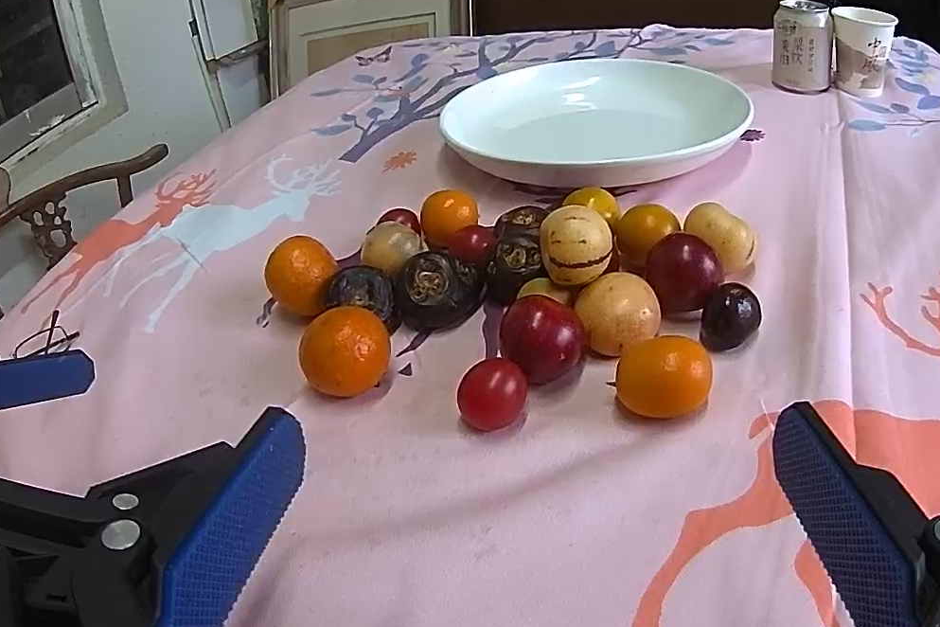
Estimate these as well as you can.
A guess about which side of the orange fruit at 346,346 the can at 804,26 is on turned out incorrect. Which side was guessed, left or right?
left
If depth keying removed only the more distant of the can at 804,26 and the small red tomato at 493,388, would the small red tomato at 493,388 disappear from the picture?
no
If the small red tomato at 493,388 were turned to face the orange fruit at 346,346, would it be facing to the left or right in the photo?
left
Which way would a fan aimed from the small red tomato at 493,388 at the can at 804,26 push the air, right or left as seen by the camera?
right
